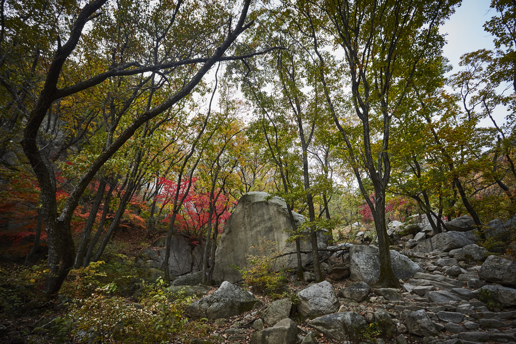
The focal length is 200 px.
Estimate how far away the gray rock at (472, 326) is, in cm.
407.4
